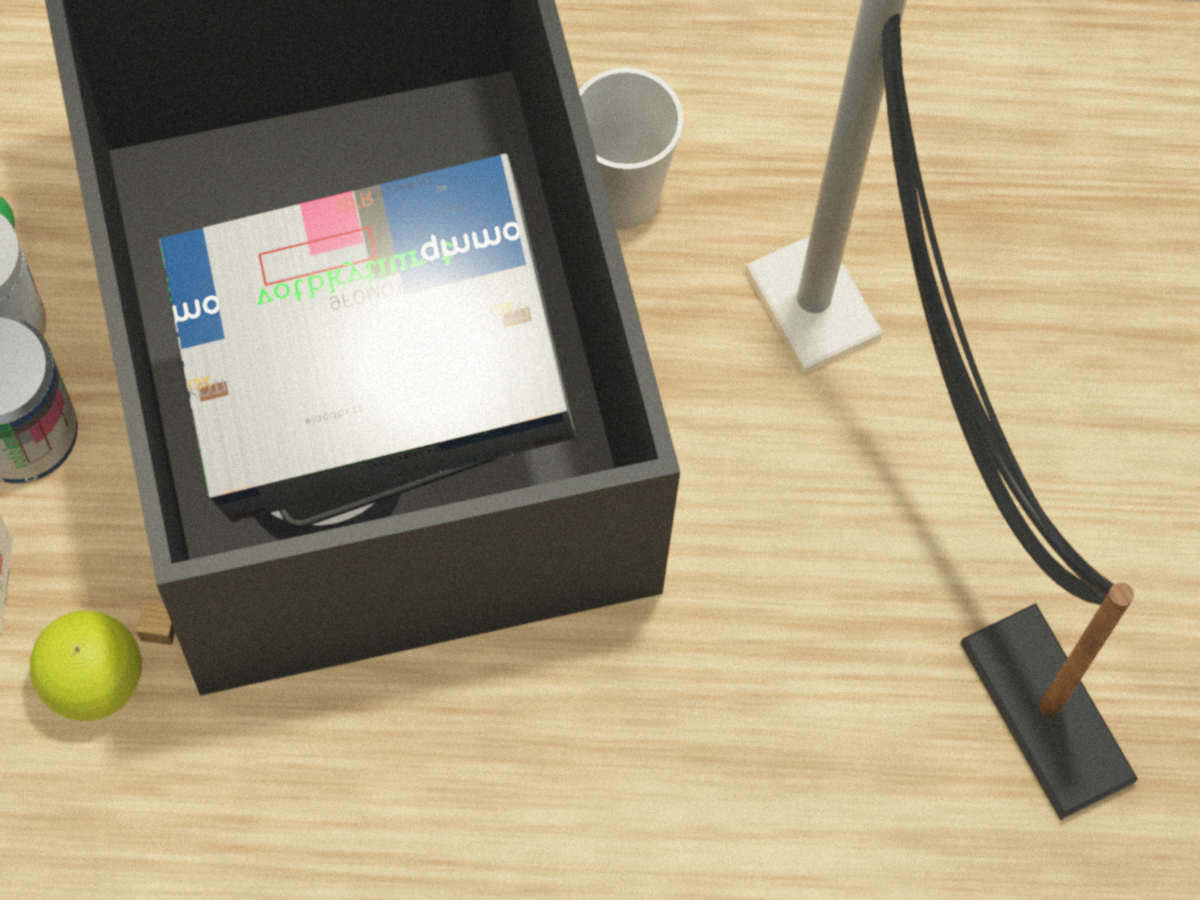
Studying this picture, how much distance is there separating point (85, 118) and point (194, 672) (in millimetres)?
342

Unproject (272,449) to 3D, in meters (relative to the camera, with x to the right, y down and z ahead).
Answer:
(-0.191, 0.000, 1.617)

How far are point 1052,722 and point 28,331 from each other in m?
0.68

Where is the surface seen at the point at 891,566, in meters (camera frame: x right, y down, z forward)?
(0.188, 0.075, 1.785)

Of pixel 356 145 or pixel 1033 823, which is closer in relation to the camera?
pixel 1033 823

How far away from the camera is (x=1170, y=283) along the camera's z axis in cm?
186.3

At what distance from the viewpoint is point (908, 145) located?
153.5cm

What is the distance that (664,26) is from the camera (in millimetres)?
1925

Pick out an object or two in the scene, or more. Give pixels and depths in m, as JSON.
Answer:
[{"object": "cup", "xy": [632, 135], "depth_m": 1.849}, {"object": "box", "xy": [365, 339], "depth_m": 1.630}]

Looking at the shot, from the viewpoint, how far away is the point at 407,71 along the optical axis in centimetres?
187.2

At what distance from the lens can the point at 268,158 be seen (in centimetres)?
187.7

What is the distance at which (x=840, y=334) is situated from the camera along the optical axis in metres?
1.83

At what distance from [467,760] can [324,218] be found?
13.80 inches

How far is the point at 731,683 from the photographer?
175.4 centimetres

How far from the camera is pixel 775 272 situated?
1842 mm

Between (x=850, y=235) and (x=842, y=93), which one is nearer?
(x=842, y=93)

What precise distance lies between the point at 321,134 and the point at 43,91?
194 millimetres
